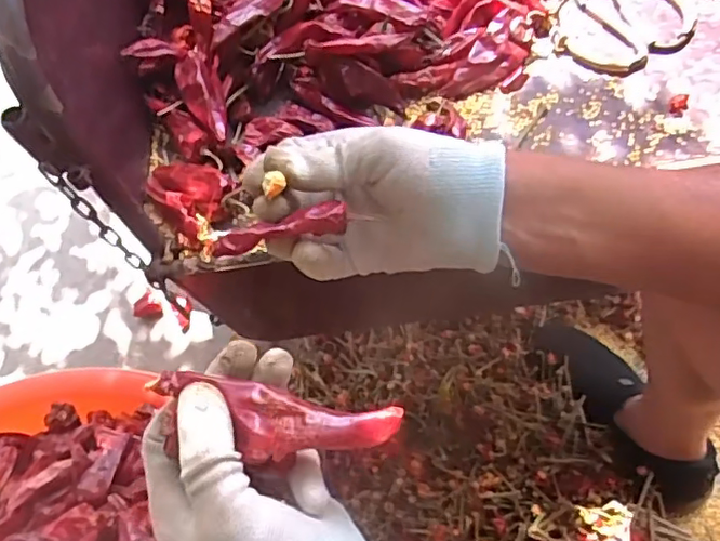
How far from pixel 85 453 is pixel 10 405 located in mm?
167

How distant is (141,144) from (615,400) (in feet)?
2.067

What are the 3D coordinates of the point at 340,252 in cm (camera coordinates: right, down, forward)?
(-1.1, -1.0, 36.2)

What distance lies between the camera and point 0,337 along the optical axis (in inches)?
38.22

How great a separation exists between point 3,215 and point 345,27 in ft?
2.630

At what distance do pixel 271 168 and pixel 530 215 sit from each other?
133mm

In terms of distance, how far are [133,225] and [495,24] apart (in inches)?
13.30

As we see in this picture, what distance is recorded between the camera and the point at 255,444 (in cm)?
28.2

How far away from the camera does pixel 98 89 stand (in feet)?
1.693

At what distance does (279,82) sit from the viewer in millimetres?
590

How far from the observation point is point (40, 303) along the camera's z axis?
98.9 cm

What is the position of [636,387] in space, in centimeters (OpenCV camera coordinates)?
(32.0, 13.6, 74.3)

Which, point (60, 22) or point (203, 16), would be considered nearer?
point (60, 22)

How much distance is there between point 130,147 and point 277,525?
39.4cm

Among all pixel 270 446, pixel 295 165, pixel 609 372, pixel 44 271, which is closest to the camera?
pixel 270 446

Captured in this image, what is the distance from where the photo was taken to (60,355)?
94.8cm

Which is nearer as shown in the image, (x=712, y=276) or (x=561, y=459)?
(x=712, y=276)

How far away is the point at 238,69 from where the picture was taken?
1.920 ft

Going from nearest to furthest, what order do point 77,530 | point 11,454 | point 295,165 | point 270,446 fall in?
point 270,446, point 295,165, point 77,530, point 11,454

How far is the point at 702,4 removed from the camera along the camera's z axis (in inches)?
21.45

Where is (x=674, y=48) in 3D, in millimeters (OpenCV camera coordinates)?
(259, -183, 529)

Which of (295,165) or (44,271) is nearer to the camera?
(295,165)

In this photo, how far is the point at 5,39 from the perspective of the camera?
1.182 feet
